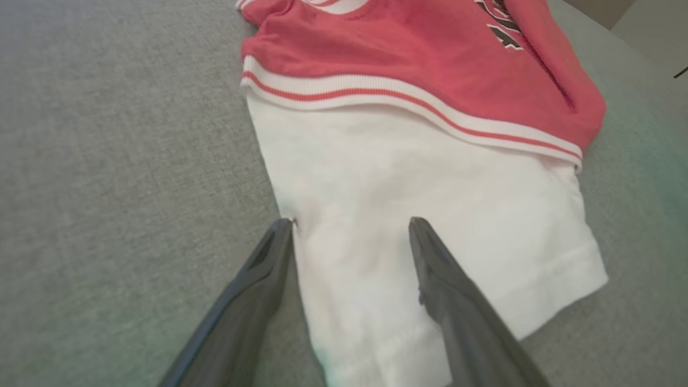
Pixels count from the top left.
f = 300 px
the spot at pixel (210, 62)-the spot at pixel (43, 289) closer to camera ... the spot at pixel (43, 289)
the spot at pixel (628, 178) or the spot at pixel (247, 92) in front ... the spot at pixel (247, 92)
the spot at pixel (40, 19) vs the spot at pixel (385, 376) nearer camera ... the spot at pixel (385, 376)
